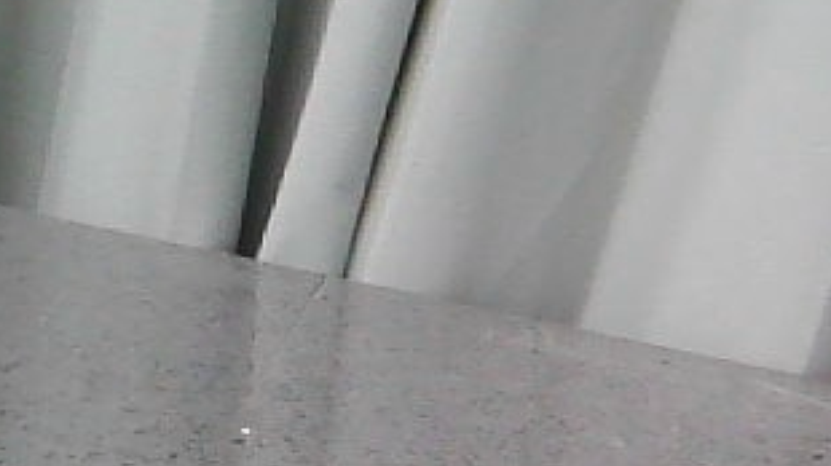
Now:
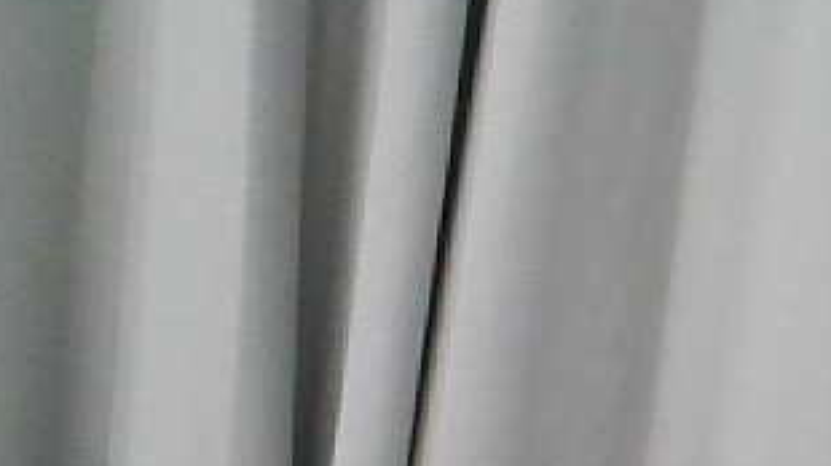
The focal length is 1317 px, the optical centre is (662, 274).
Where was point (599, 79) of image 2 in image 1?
out of view
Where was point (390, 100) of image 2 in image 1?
out of view
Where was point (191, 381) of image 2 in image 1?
out of view
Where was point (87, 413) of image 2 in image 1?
out of view
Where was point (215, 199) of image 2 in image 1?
out of view
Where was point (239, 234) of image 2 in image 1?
out of view
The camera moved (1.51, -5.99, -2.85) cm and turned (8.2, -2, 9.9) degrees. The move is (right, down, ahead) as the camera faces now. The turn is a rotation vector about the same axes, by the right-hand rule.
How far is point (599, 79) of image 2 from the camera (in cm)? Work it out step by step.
Match in image 1: out of view, so can't triangulate
Estimated depth ≈ 67.4 cm
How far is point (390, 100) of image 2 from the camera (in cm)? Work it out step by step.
Match in image 1: out of view, so can't triangulate
Estimated depth ≈ 64.3 cm
